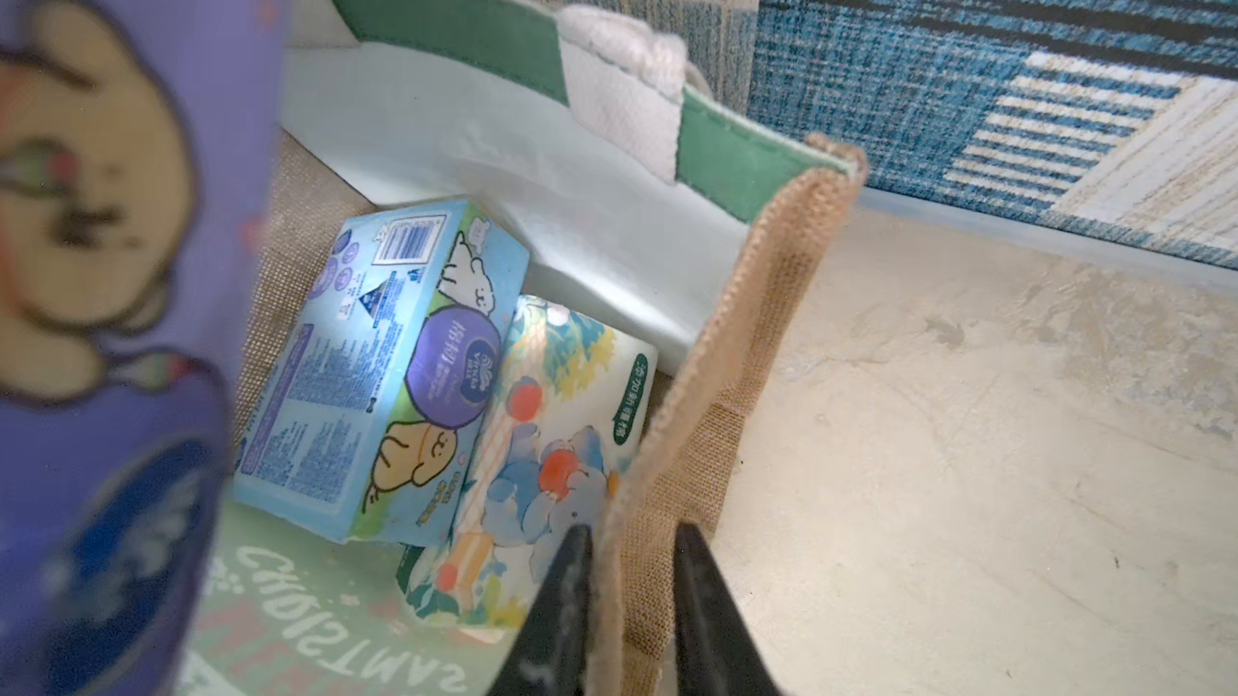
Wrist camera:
Prompt: What's the range from the camera to the light blue pack? Round it.
Response: Maybe 20 centimeters.

Prompt: Does the light blue pack fit in 5.7 centimeters of space side to side? Answer yes or no.
Response: No.

Prompt: What is the direct line distance between the bag at (435, 86) and the light blue pack at (358, 439)? Round it.
Response: 14 centimeters

